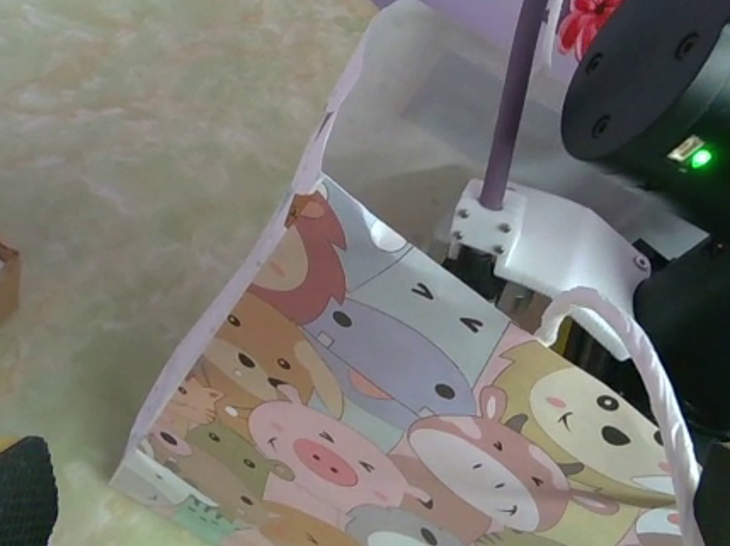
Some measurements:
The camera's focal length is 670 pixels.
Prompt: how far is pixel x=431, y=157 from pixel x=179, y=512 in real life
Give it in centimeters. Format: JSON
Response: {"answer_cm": 22.3}

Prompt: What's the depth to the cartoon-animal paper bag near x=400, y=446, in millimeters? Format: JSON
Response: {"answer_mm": 220}

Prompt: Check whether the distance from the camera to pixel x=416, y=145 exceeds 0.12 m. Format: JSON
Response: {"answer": true}

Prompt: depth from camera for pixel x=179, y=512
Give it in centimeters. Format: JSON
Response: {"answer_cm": 35.0}

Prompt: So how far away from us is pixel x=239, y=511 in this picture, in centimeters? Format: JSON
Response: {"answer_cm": 31.4}

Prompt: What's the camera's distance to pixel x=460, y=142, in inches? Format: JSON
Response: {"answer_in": 10.4}

